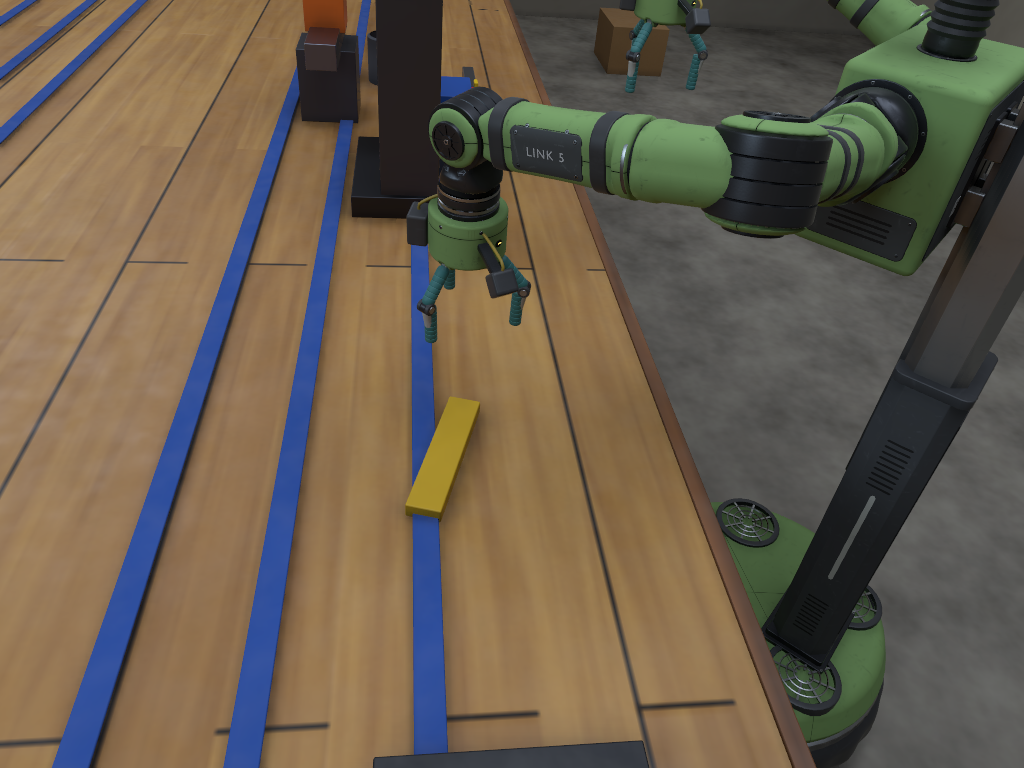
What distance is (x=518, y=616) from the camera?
75.8 centimetres

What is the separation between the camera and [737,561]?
161.8 centimetres

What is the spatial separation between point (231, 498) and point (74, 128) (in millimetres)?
1116

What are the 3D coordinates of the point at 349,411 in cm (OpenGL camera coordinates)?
(-20.1, -3.4, -97.0)

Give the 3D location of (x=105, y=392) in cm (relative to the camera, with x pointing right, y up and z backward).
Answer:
(-49.9, -1.0, -96.1)

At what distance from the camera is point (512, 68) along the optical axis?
209.1 centimetres

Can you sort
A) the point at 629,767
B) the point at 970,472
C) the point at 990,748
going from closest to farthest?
the point at 629,767 → the point at 990,748 → the point at 970,472

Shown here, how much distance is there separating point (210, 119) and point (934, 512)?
205.1 centimetres

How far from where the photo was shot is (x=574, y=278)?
4.146 feet

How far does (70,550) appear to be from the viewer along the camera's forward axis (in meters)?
0.776

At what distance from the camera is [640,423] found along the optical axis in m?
0.996

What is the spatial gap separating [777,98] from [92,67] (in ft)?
13.363

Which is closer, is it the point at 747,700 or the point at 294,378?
the point at 747,700

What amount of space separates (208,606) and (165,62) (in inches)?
64.33

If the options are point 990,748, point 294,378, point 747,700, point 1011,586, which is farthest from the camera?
point 1011,586

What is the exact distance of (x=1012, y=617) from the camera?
1861mm

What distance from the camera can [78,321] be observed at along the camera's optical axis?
106.8cm

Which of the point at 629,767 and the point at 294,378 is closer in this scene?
the point at 629,767

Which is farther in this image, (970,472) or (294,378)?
(970,472)

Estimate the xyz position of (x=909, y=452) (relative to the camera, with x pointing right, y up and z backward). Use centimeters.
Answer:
(57.4, -9.9, -112.9)

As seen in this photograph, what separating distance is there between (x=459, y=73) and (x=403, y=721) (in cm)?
174.1

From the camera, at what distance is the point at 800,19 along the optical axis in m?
6.083

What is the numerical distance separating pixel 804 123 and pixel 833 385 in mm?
2113
